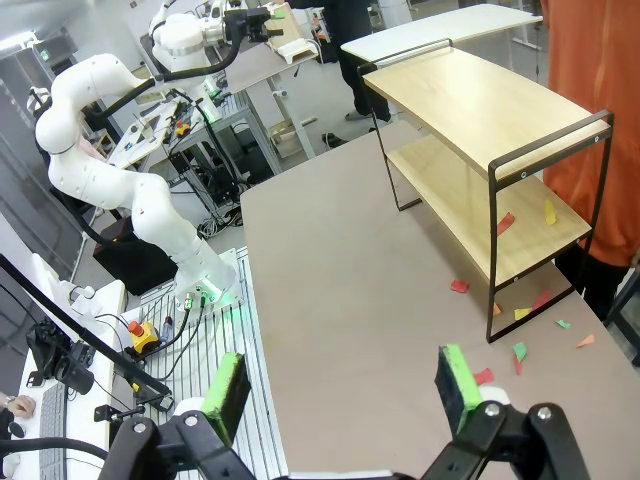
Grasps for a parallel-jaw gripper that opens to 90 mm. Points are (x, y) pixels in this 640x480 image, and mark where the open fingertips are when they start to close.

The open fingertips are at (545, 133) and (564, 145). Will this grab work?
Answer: Yes

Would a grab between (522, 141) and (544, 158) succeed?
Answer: Yes

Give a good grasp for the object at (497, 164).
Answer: [[536, 135], [558, 151]]

